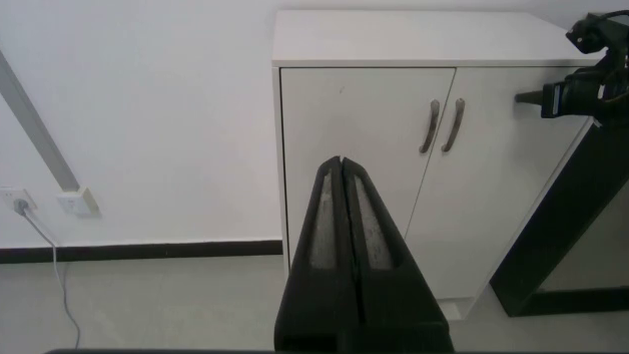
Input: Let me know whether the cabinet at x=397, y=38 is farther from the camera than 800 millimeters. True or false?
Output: False
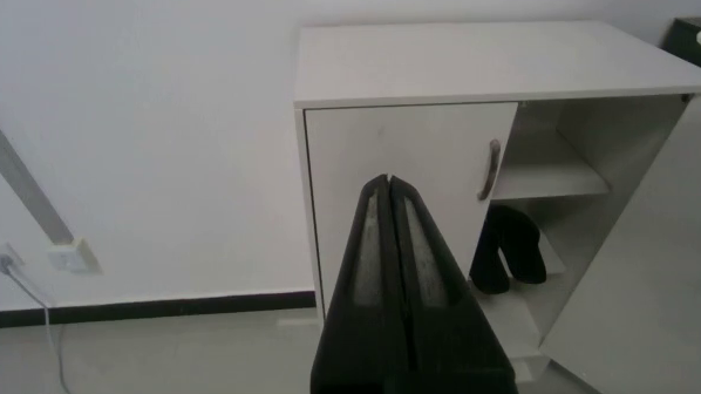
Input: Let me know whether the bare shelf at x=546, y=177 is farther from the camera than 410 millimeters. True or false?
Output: True
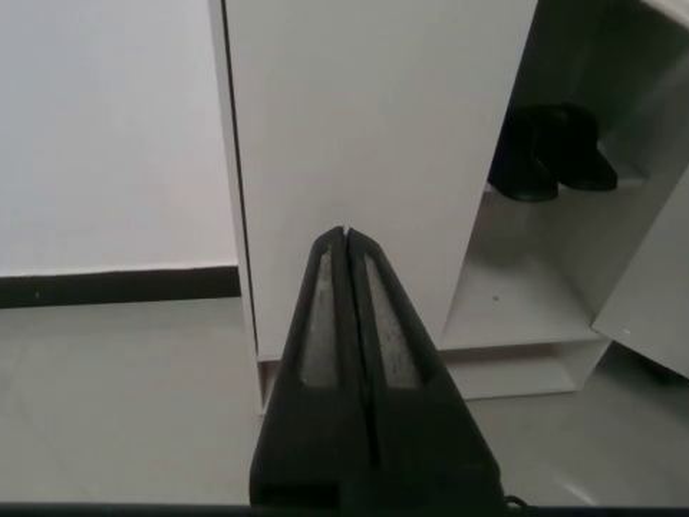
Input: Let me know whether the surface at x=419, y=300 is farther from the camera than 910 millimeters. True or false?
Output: False
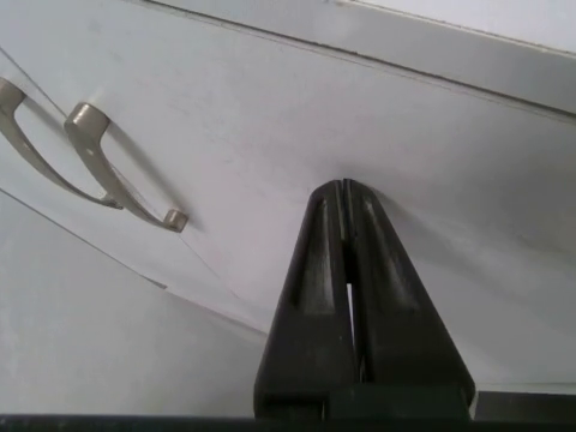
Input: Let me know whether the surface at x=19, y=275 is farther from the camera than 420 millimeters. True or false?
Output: True
